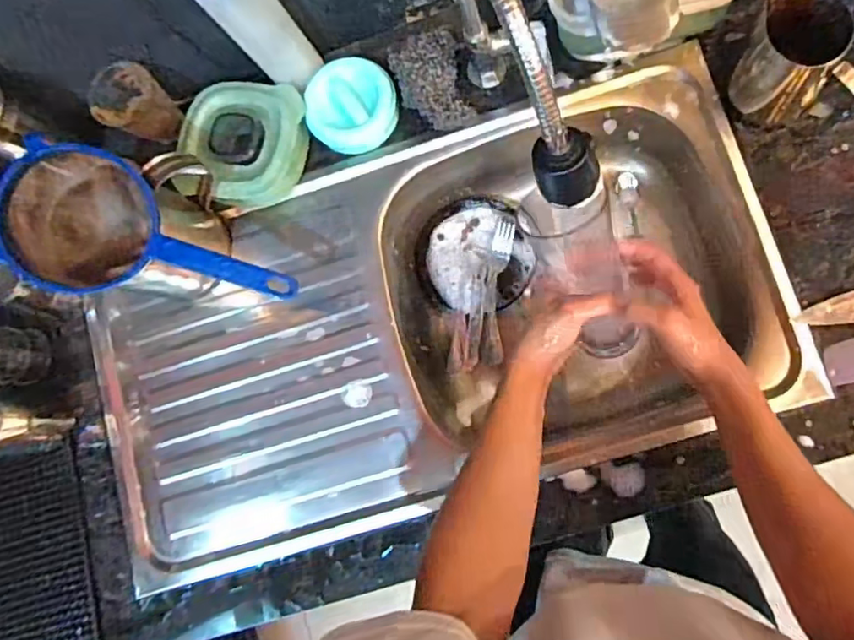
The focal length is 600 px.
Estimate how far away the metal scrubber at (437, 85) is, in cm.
65.6
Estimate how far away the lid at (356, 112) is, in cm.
66.8
